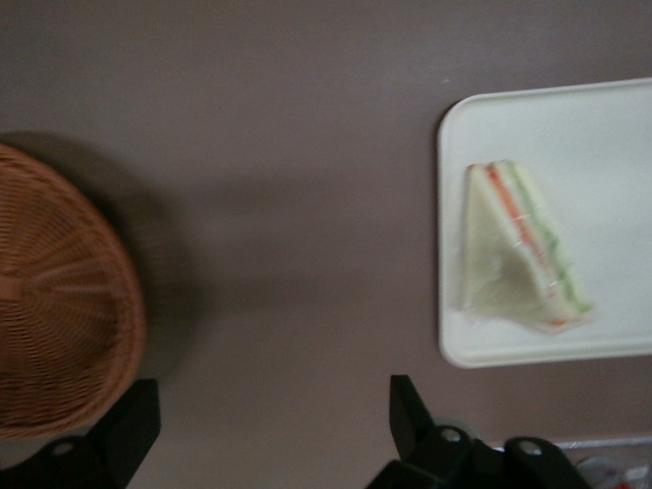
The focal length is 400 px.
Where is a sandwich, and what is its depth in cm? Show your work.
Position in the image: (520, 255)
Endpoints: (526, 326), (528, 174)
Span in the image = sqrt((528 - 526)^2 + (326 - 174)^2) = 152 px
True span ≈ 15.3 cm
Depth = focal length * true span / span in the image = 400 * 15.3 / 152 = 40.3 cm
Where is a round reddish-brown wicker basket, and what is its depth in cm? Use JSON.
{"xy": [51, 306], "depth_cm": 38.6}
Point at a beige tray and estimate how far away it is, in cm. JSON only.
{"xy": [612, 143], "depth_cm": 34.7}
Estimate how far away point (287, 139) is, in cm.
35.1
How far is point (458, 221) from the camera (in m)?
0.370
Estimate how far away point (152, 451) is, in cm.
45.8
